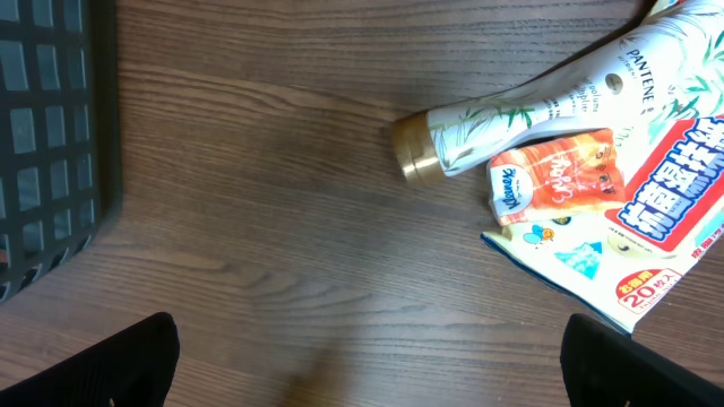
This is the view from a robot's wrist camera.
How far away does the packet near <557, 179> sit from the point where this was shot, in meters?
It's about 0.233m away.
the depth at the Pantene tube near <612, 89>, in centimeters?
Roughly 20.1cm from the viewpoint.
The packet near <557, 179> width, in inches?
Just about 1.9in.
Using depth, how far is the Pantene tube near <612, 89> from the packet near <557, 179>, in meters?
About 0.059m apart.
